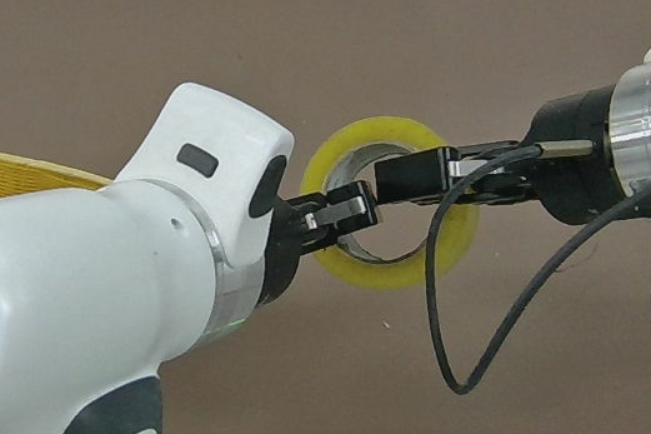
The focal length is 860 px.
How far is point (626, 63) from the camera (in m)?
0.90
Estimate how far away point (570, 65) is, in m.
0.90
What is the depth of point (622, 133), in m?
0.44
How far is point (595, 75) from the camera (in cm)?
89.9
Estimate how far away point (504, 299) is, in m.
0.86
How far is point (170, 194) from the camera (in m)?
0.40
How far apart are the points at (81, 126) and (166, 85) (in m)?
0.10
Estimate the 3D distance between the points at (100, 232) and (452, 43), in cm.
66.2
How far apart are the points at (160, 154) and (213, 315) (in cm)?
8.4
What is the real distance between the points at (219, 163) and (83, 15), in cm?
55.9
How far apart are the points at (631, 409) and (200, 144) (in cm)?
64.8
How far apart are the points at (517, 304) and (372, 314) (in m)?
0.15
